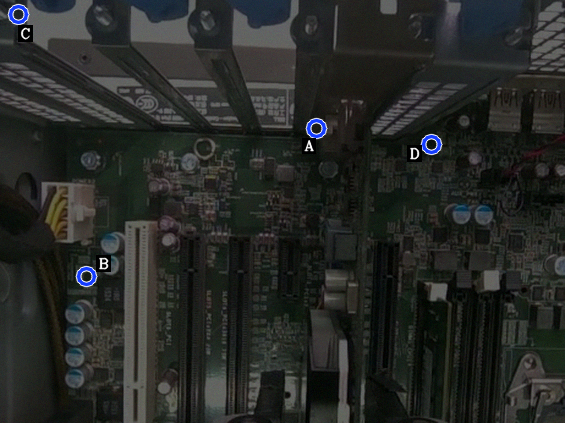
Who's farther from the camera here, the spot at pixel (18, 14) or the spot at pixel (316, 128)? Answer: the spot at pixel (316, 128)
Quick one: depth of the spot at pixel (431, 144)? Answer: 8.1 inches
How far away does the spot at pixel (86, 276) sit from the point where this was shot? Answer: 8.1 inches
